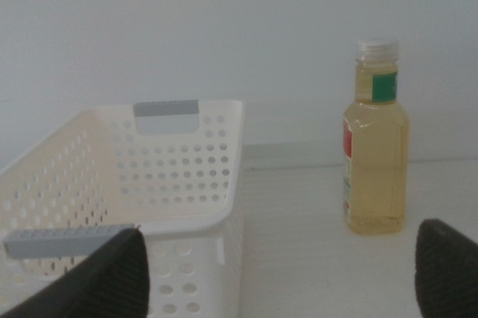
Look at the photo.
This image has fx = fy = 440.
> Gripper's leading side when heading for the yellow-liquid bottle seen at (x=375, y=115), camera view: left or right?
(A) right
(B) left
(A)
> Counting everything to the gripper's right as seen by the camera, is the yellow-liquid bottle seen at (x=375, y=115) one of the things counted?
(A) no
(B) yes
(B)
